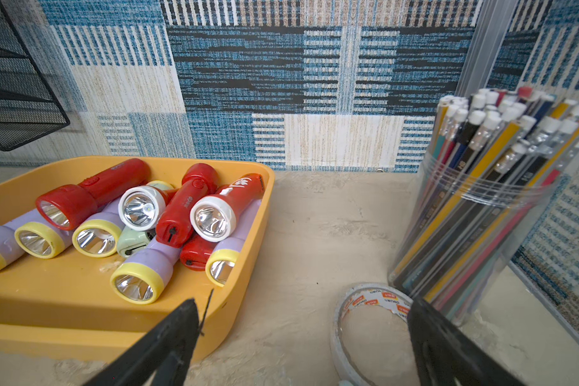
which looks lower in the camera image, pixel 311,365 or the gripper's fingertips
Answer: Pixel 311,365
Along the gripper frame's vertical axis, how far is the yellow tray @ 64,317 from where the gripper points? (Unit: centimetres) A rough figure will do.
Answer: down 11
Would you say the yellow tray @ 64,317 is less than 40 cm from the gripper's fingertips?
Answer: Yes
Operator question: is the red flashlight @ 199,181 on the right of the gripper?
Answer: No
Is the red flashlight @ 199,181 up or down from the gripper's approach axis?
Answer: down
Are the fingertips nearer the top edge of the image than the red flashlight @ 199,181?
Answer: No
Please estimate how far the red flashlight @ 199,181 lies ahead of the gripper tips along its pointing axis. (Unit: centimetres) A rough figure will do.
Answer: 20
